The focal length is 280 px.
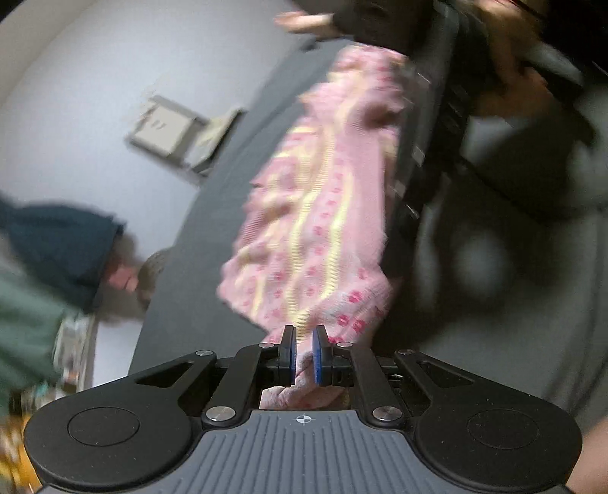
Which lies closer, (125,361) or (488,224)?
(488,224)

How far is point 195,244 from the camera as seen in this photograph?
63.4 centimetres

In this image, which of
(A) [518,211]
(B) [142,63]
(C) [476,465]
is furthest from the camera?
(B) [142,63]

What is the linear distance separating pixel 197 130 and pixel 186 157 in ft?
0.669

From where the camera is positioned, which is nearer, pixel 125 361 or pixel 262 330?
pixel 262 330

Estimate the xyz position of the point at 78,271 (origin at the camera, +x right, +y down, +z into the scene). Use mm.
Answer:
(-1101, 25, 1102)

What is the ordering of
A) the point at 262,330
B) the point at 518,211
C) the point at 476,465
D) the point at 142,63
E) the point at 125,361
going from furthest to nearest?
the point at 142,63, the point at 125,361, the point at 262,330, the point at 518,211, the point at 476,465

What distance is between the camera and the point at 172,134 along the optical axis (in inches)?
62.71

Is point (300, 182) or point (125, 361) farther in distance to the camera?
point (125, 361)

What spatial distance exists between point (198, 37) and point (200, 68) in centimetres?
30.9

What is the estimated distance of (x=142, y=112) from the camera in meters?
1.463

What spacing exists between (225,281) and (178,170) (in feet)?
5.339

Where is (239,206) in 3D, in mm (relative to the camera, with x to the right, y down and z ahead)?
(-117, -112, 522)

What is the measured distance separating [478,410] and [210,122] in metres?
2.052

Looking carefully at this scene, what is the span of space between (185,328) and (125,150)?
1594 mm

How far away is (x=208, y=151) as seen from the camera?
140.2 centimetres

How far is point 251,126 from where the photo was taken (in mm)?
704

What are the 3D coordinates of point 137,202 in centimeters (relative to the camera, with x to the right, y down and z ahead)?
(-105.9, -41.1, 160.1)

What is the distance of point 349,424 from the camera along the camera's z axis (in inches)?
2.36

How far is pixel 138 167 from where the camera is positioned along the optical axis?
1563mm

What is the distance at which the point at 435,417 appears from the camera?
58 mm

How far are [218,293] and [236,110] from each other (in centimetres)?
136.3

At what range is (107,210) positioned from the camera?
4.842ft
